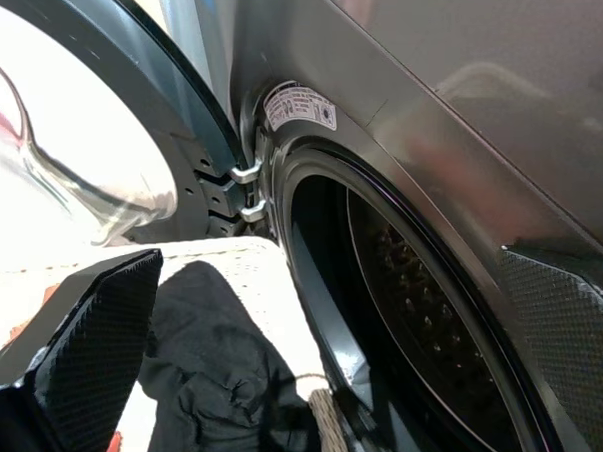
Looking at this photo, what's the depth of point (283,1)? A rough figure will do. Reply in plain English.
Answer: The distance between the lens and point (283,1) is 19cm.
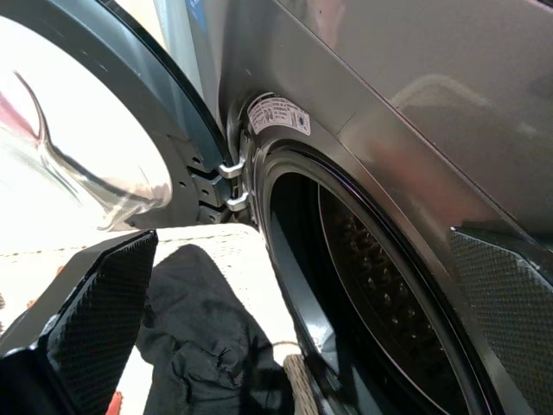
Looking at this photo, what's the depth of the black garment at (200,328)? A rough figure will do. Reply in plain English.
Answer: The distance between the lens and the black garment at (200,328) is 38cm.
